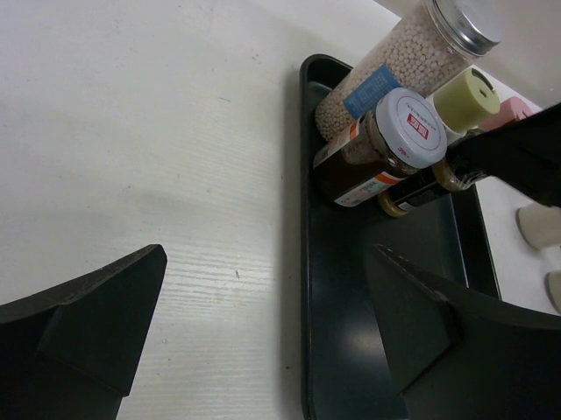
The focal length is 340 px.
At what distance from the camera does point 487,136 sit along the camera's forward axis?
9.43 inches

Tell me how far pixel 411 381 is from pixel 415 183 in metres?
0.231

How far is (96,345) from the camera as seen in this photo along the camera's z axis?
97 millimetres

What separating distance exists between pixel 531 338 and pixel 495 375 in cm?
1.4

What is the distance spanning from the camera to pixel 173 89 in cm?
26.9

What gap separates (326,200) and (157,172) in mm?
146

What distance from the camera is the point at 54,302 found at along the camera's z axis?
0.086 metres

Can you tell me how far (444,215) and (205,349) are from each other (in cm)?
30.6

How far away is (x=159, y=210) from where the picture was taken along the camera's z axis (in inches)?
9.09

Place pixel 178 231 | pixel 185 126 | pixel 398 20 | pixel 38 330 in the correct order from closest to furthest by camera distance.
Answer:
pixel 38 330 < pixel 178 231 < pixel 185 126 < pixel 398 20

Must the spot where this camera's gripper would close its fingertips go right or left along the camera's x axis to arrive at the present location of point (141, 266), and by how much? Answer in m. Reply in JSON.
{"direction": "left", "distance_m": 0.045}

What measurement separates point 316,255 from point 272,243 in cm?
4.0

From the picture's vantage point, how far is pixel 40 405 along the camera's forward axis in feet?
0.252

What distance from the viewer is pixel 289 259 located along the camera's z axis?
268mm

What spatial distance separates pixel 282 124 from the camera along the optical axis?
313 mm

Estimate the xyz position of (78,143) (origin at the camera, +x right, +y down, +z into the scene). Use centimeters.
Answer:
(-12.7, -4.7, 22.0)

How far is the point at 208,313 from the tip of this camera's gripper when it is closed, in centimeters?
9.6

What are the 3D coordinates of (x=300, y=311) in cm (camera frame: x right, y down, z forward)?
(2.0, 7.2, 25.6)

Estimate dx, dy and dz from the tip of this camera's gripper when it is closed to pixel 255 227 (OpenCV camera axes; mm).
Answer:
(-9, -7, 113)

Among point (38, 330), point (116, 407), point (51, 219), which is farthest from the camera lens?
point (51, 219)

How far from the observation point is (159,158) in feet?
0.798

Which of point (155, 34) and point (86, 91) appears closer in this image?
point (86, 91)

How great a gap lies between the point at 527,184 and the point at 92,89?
0.967 feet

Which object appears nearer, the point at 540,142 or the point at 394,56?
the point at 540,142

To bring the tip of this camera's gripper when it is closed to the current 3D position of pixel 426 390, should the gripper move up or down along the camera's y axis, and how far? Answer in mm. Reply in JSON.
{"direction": "down", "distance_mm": 30}

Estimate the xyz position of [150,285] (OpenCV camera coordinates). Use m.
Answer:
(-0.050, 0.028, 0.137)

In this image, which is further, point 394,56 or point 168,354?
point 394,56
